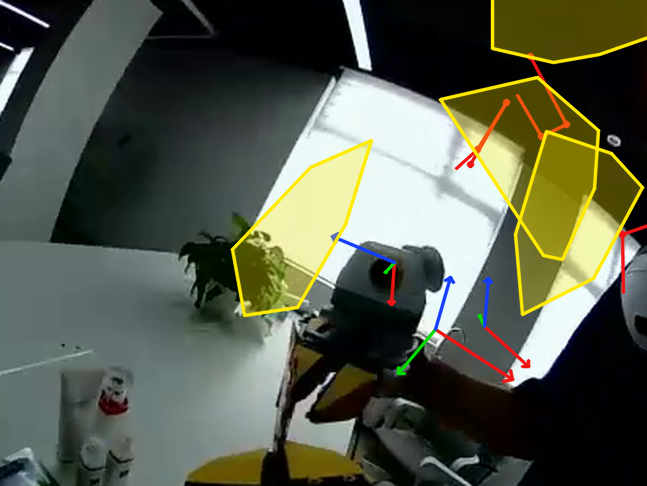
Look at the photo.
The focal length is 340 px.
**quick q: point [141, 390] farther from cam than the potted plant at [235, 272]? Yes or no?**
no

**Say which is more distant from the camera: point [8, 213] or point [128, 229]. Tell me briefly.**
Point [128, 229] is further away.

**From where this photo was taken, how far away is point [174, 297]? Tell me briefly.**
Maybe 3.6 ft.

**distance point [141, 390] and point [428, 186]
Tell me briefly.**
Just about 8.1 ft.

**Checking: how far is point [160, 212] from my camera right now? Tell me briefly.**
Roughly 9.3 ft.

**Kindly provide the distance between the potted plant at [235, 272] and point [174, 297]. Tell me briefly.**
Approximately 0.8 ft.

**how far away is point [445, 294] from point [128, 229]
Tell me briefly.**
The distance is about 9.6 ft.

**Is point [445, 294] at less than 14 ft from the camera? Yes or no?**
yes

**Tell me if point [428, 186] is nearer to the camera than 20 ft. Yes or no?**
yes

